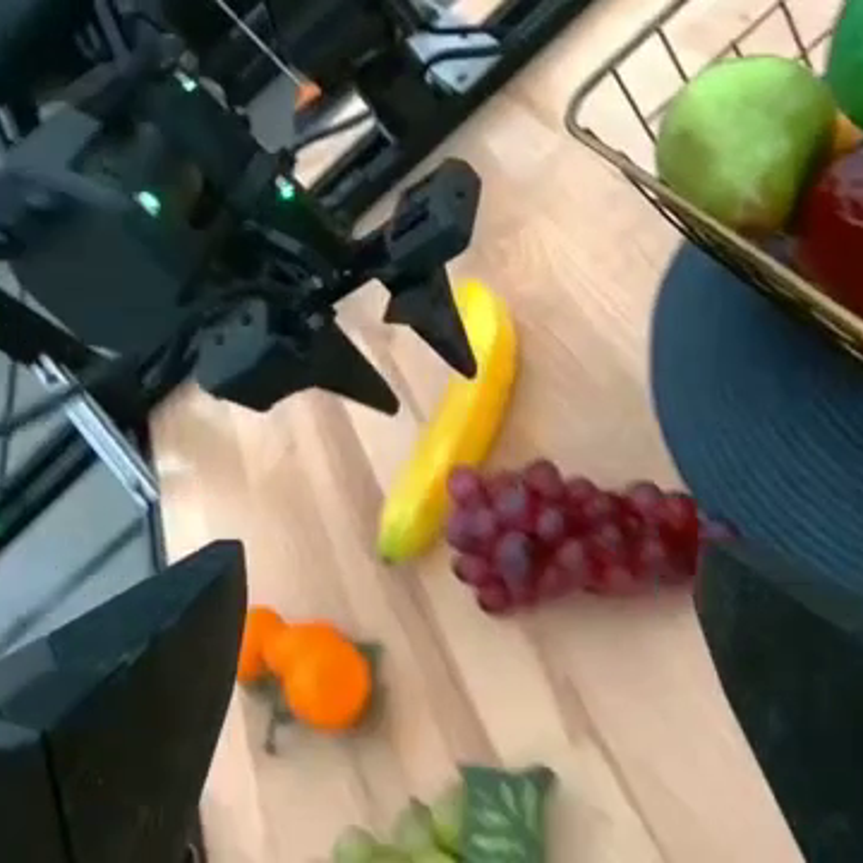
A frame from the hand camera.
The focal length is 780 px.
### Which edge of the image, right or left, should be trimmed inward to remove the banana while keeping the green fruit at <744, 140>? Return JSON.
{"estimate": "left"}

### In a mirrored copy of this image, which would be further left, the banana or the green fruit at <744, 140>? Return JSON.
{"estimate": "the green fruit"}

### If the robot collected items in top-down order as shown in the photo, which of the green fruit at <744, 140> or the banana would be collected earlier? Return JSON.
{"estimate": "the green fruit"}

